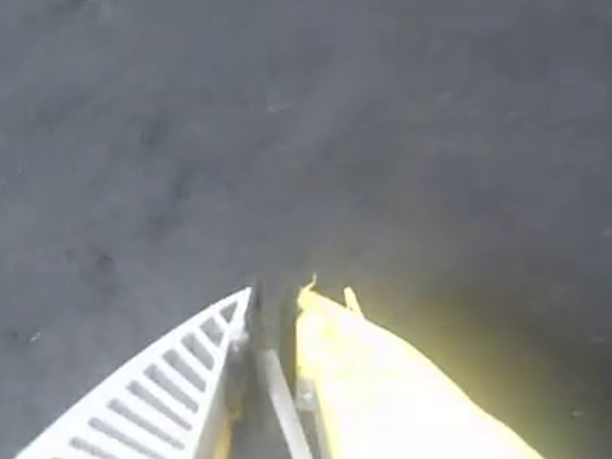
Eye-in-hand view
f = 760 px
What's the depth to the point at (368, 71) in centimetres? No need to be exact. about 17 centimeters
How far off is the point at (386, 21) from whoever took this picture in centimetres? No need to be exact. about 17 centimeters
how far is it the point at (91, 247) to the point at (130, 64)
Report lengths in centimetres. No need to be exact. about 4 centimeters
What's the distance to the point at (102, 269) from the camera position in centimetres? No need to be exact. about 18 centimeters
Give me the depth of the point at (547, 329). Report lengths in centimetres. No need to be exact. about 16 centimeters
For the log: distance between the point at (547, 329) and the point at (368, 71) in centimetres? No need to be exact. about 7 centimeters
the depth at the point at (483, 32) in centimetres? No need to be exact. about 17 centimeters
